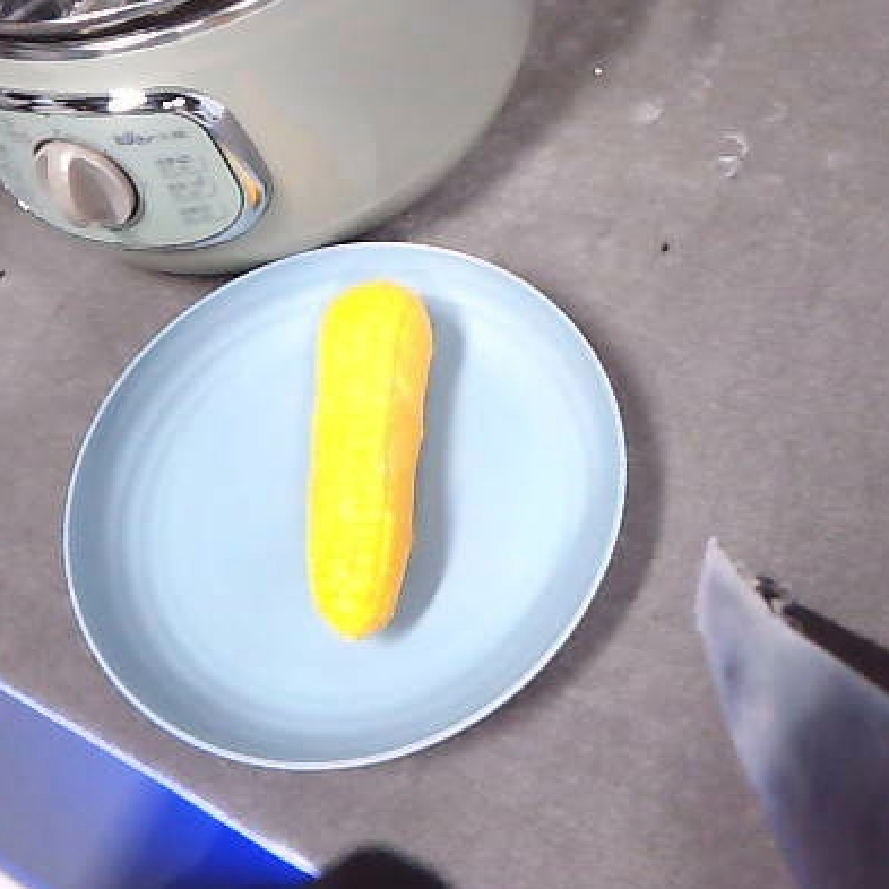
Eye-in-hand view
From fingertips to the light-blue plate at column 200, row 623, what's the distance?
243 millimeters, roughly.

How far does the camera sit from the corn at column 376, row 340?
Its depth is about 365 millimeters.

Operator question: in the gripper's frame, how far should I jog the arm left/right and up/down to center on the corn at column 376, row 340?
You'd move 8 millimeters right and 42 millimeters down.

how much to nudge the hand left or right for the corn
About 8 millimeters right, I think.

